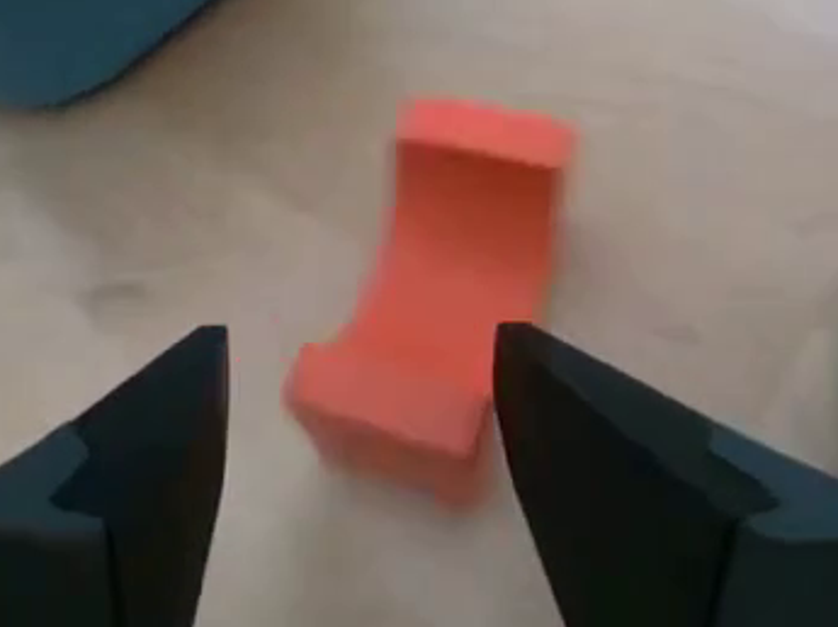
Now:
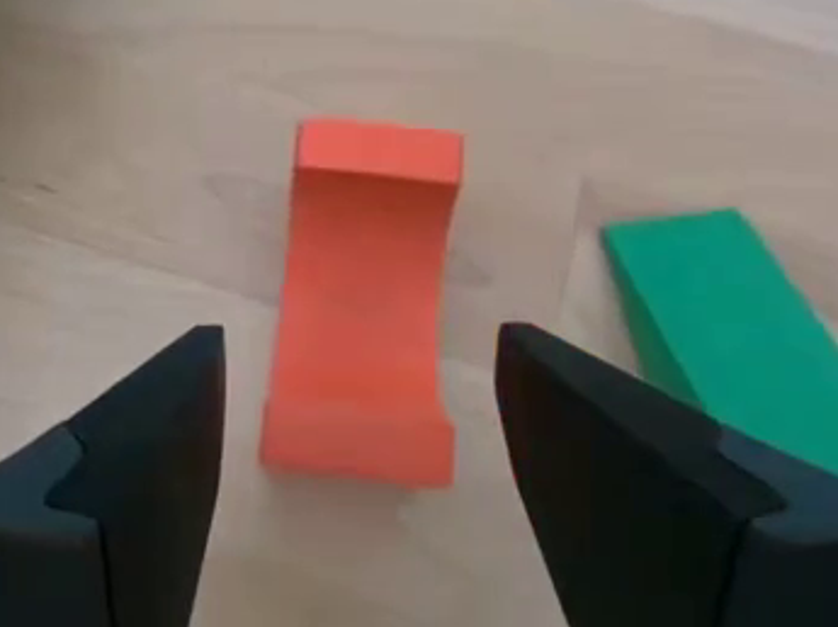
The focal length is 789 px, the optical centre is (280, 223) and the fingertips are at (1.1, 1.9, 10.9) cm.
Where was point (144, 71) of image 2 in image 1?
[393, 62]
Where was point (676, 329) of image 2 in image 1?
out of view
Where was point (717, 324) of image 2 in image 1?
out of view
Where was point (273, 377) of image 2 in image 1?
[349, 328]
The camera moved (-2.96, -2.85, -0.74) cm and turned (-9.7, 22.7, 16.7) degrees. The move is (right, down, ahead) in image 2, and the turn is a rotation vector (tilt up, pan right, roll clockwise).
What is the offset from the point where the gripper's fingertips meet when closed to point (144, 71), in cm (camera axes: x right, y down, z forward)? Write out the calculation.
Match in image 1: (393, 62)
Lens distortion: small
Corrected for the turn = (393, 62) rotated by (9.7, -22.7, -16.7) degrees = (-1, -72)
Disparity in x = -1 - 144 = -145 px
Pixels from centre = -1 - 280 = -281 px
Depth = (focal length × move right - pixels from centre × move ahead) / disparity = (789 × (-2.96) - (-281) × (-0.74)) / (-145) = (-2335.44 - 207.94) / (-145) = -2543.38 / (-145) = 17.5 cm
Right of the camera = (x - centre x) × depth / focal length = (144 - 280) × 17.5 / 789 = -3.0 cm
Down from the camera = (y - centre y) × depth / focal length = (71 - 223) × 17.5 / 789 = -3.4 cm
From the fingertips = (right, down, depth) - fingertips = (-3.0, -3.4, 17.5) - (1.1, 1.9, 10.9) = (-4.1, -5.3, 6.6) cm
Between the fingers? no
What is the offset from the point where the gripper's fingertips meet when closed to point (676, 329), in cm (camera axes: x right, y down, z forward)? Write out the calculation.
Match in image 1: out of view, so can't triangulate
Depth ≈ 14.1 cm
Right of the camera = (x - centre x) × depth / focal length = (676 - 280) × 14.1 / 789 = 7.1 cm
Down from the camera = (y - centre y) × depth / focal length = (329 - 223) × 14.1 / 789 = 1.9 cm
From the fingertips = (right, down, depth) - fingertips = (7.1, 1.9, 14.1) - (1.1, 1.9, 10.9) = (6.0, 0.0, 3.2) cm
Between the fingers? no
